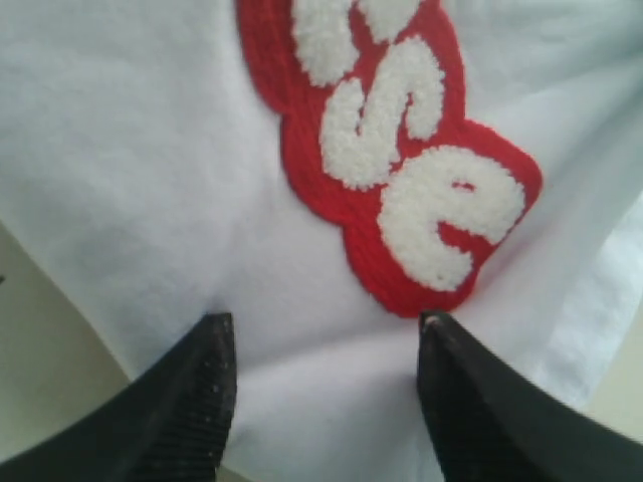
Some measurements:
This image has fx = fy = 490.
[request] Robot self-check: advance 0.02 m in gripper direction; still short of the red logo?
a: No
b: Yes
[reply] b
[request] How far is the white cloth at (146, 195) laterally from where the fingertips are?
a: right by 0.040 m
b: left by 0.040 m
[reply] b
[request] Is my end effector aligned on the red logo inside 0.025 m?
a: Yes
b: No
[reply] b
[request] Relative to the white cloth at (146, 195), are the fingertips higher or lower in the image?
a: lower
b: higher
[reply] a
